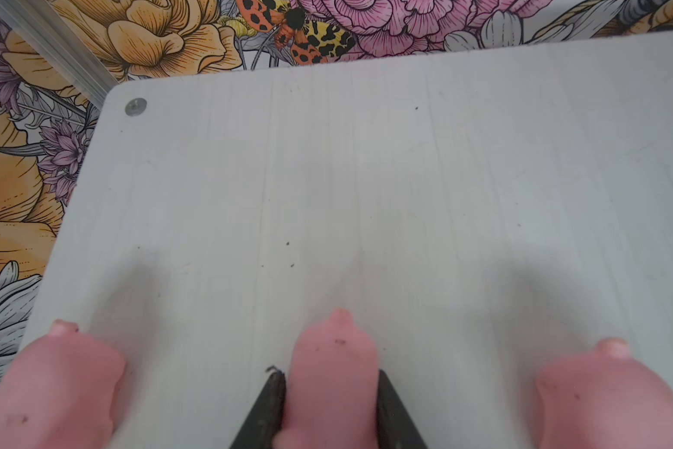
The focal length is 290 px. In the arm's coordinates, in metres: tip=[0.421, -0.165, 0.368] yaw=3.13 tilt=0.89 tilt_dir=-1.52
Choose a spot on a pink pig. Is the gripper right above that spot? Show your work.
Pink pig: at (331, 400)
Spot straight below the gripper: (326, 391)
Gap right in the picture ≈ 0.003 m
Gap up in the picture ≈ -0.001 m
Picture right, in the arm's axes = (cos(yaw), sin(yaw)) = (cos(3.13), sin(3.13)) = (-1.000, 0.012)
Picture up, in the arm's axes = (-sin(yaw), cos(yaw)) = (-0.012, -1.000)
Move = gap right × picture right + gap up × picture up = 0.003 × (-1.000, 0.012) + (-0.001) × (-0.012, -1.000) = (-0.003, 0.001) m
Target = tip + move = (0.421, -0.165) + (-0.003, 0.001) = (0.418, -0.164) m
Length of the move = √((-0.003)² + 0.001²) = 0.003 m
Lined up (within 0.02 m)? 0.003 < 0.02, so yes
